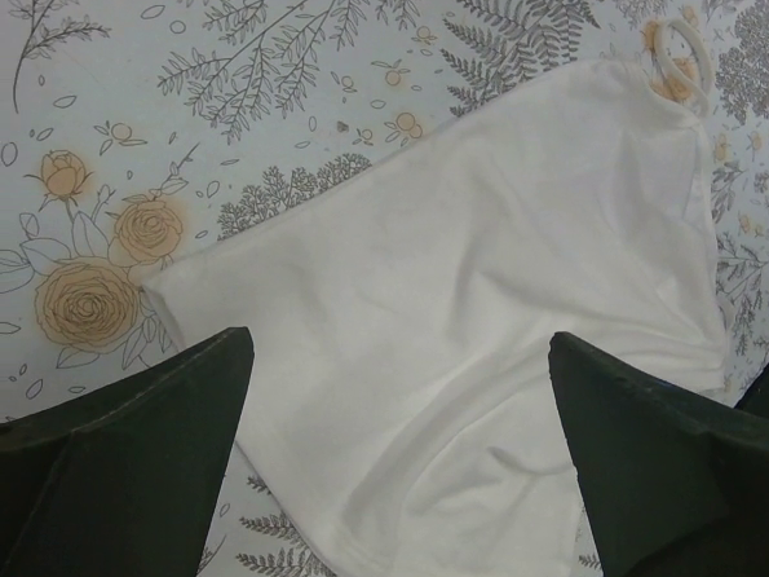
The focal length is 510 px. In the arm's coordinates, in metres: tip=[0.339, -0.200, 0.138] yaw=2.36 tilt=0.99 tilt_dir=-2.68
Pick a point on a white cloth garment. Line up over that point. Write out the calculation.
White cloth garment: pixel (403, 300)
Going straight down, the gripper lands at: (301, 323)
Gap right in the picture ≈ 0.056 m
Gap up in the picture ≈ 0.012 m
Picture right, in the arm's axes = (cos(yaw), sin(yaw)) = (cos(2.36), sin(2.36)) = (-0.710, 0.704)
Picture up, in the arm's axes = (-sin(yaw), cos(yaw)) = (-0.704, -0.710)
Move = gap right × picture right + gap up × picture up = 0.056 × (-0.710, 0.704) + 0.012 × (-0.704, -0.710) = (-0.048, 0.031) m
Target = tip + move = (0.339, -0.200) + (-0.048, 0.031) = (0.291, -0.169) m
Distance to move = √((-0.048)² + 0.031²) = 0.057 m
Lined up to begin with (within 0.02 m)? 0.057 ≥ 0.02, so no
